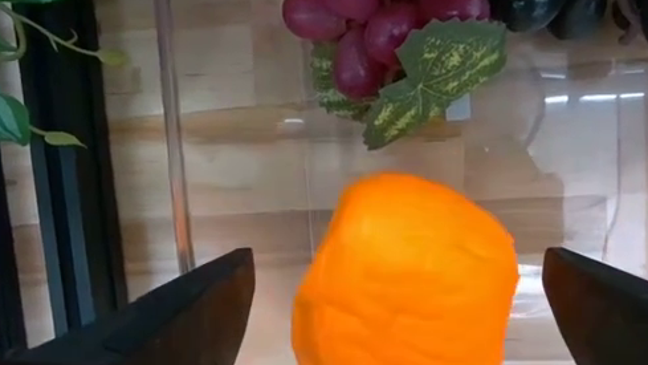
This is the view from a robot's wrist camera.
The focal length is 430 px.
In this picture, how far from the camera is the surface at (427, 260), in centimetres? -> 10.3 centimetres.
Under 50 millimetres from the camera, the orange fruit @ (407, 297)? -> No.
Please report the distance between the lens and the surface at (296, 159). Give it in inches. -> 7.0 inches.
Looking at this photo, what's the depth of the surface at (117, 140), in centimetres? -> 19.6 centimetres.
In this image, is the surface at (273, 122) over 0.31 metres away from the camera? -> No.
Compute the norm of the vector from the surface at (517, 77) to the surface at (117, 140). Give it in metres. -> 0.169 metres.
